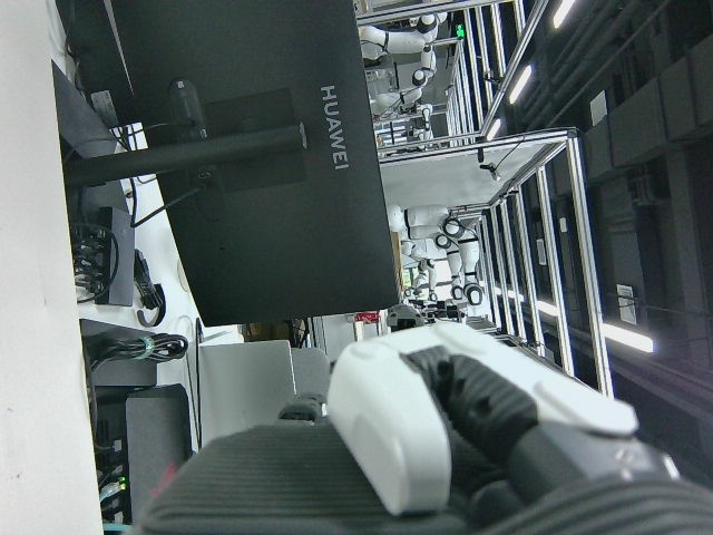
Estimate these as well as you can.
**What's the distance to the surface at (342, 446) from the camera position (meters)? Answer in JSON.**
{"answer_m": 0.101}

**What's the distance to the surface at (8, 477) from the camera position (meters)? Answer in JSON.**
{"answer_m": 0.426}

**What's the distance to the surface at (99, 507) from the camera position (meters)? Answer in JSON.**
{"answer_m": 0.524}

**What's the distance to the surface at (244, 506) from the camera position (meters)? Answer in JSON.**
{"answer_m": 0.087}

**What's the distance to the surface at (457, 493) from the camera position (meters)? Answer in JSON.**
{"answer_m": 0.089}

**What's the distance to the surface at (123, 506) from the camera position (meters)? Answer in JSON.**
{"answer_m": 0.642}

